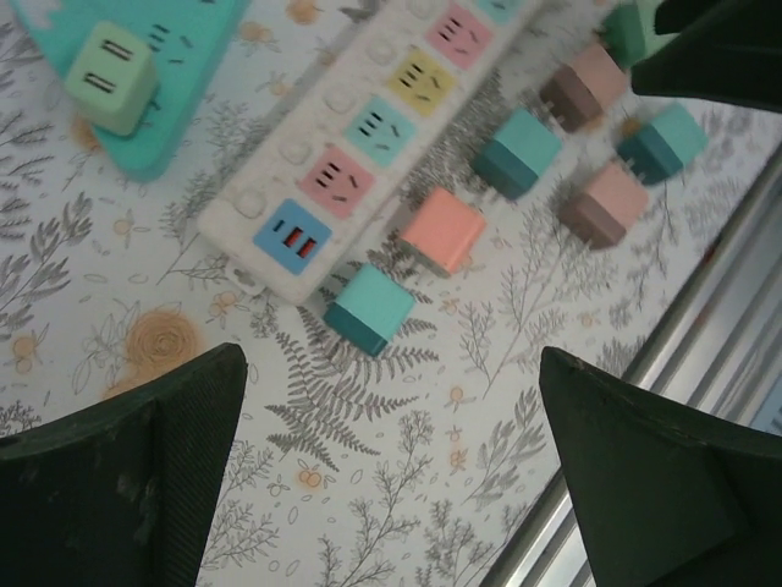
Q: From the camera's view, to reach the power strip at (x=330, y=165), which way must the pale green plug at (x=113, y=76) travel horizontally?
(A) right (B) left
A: (A)
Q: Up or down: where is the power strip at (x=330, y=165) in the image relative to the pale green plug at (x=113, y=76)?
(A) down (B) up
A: (A)
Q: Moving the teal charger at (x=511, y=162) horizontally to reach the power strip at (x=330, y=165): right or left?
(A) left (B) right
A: (A)
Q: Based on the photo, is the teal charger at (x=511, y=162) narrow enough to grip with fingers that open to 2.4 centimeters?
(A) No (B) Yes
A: (A)
